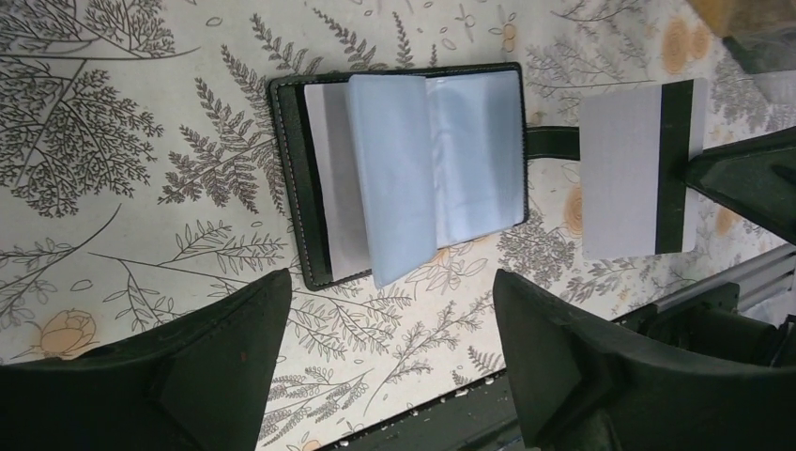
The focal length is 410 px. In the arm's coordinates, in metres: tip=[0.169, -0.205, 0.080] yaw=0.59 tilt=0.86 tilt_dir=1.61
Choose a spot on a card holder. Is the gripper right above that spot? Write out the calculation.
Card holder: at (454, 110)
Spot straight below the gripper: (328, 248)
Offset right in the picture ≈ 0.077 m
Offset up in the picture ≈ 0.071 m
Picture right, in the arm's axes = (cos(yaw), sin(yaw)) = (cos(0.59), sin(0.59)) = (0.831, 0.556)
Picture up, in the arm's axes = (-sin(yaw), cos(yaw)) = (-0.556, 0.831)
Move = offset right * picture right + offset up * picture up = 0.077 * (0.831, 0.556) + 0.071 * (-0.556, 0.831) = (0.025, 0.102) m
Goal = tip + move = (0.169, -0.205) + (0.025, 0.102) = (0.194, -0.103) m
Length of the move = sqrt(0.025^2 + 0.102^2) = 0.105 m
Lined up (within 0.02 m)? 0.105 >= 0.02, so no
